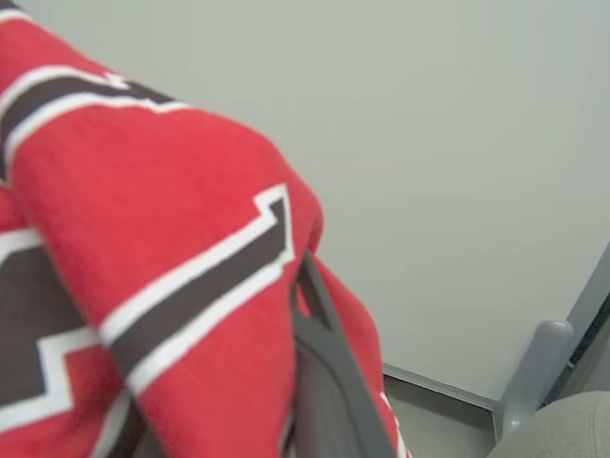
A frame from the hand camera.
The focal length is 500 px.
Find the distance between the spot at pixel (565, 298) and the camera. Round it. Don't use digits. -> sixty-four centimetres
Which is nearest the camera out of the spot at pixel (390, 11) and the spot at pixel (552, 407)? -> the spot at pixel (552, 407)
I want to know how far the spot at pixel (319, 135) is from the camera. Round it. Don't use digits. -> sixty-three centimetres
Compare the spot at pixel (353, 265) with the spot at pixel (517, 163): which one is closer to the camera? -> the spot at pixel (517, 163)
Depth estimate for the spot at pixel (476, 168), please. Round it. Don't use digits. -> sixty centimetres
